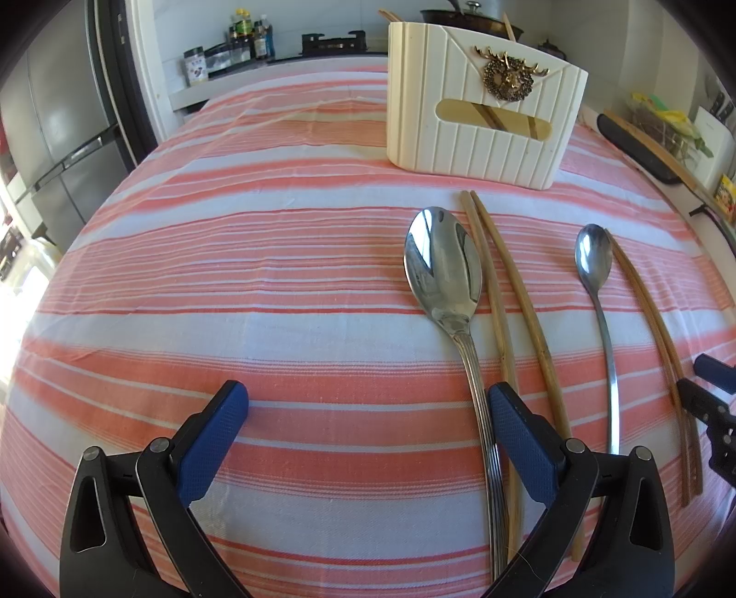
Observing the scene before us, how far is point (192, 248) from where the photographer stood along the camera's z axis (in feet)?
0.525

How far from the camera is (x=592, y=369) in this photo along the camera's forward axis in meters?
0.108

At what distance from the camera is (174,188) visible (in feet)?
0.685

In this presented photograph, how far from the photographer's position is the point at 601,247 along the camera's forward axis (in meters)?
0.135

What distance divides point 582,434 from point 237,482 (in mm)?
148

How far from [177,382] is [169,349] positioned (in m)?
0.020

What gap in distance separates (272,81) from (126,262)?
517 millimetres

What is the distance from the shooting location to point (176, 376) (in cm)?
11.1

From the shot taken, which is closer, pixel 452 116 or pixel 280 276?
pixel 280 276

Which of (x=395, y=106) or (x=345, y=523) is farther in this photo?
(x=395, y=106)

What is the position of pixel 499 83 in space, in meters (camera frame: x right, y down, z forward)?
(0.091, -0.151, 0.134)

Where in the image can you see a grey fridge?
[60, 115]

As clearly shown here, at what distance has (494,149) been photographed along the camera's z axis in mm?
179

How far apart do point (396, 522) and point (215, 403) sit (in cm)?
7.8

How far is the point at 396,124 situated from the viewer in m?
0.184

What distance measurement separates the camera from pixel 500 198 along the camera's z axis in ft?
0.620

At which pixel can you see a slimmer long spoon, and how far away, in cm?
[595,272], 13.6 cm

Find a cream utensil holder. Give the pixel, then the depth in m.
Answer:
(483,115), 0.159 m

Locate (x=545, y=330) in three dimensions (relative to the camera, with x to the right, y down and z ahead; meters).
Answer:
(0.092, 0.013, 0.123)

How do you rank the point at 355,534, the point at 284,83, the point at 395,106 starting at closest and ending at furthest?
the point at 355,534, the point at 395,106, the point at 284,83

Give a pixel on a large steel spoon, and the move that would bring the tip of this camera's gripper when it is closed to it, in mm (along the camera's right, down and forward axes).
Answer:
(444, 275), offset (37, -48, -3)
